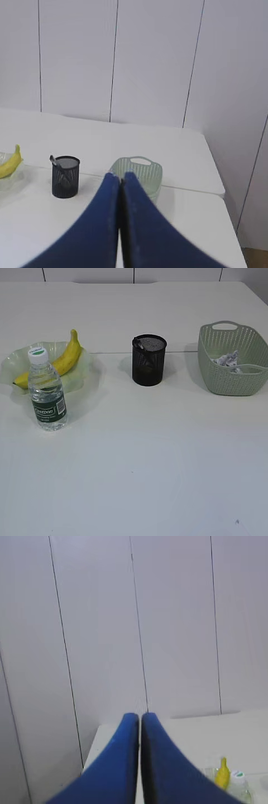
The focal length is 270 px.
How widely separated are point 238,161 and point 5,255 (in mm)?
1237

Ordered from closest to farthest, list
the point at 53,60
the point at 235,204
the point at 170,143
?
the point at 170,143 < the point at 53,60 < the point at 235,204

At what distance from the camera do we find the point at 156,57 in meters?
1.354

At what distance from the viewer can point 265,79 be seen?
1329 mm

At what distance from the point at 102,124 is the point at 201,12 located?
722 millimetres

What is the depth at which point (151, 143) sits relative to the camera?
4.170 ft

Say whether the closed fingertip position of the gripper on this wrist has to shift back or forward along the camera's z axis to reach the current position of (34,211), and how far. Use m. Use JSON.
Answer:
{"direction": "forward", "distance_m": 0.631}

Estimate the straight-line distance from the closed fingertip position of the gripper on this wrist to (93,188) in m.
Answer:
0.787

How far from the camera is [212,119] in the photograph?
1436 millimetres

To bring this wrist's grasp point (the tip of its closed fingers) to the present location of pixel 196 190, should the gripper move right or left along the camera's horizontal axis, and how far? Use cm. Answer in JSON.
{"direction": "right", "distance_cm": 21.5}

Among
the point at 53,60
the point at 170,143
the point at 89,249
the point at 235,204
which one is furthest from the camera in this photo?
the point at 235,204

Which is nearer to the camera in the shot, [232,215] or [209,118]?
[209,118]

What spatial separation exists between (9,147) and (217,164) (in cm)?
105.4

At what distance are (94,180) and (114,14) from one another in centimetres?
82.5

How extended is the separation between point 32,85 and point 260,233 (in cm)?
156.1

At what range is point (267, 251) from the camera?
172.6cm

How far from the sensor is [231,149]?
4.868ft

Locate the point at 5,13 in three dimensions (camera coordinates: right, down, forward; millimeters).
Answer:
(-659, -622, 1370)

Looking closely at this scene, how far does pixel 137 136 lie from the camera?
4.387ft

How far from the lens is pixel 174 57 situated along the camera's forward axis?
52.82 inches

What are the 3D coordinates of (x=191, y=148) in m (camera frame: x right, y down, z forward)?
(0.259, 0.066, 1.251)

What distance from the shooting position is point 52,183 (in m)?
0.824

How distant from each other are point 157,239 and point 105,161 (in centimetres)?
100.1

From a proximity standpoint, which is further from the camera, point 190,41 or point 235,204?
point 235,204

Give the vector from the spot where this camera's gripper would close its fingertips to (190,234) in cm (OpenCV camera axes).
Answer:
(15.2, 24.0, 61.3)

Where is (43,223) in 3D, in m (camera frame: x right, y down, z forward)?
(-0.234, 0.230, 0.714)
